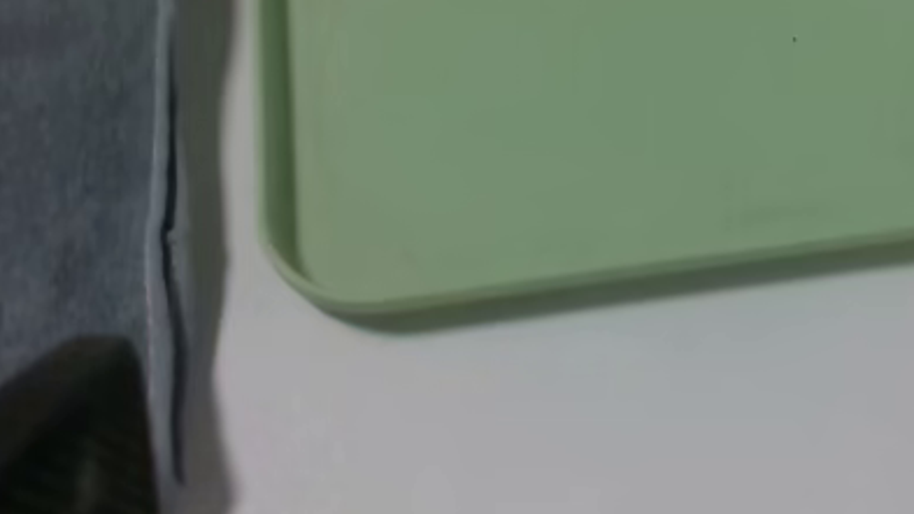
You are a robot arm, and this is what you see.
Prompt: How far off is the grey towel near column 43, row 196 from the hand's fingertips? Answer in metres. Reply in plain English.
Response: 0.342 meters from the fingertips.

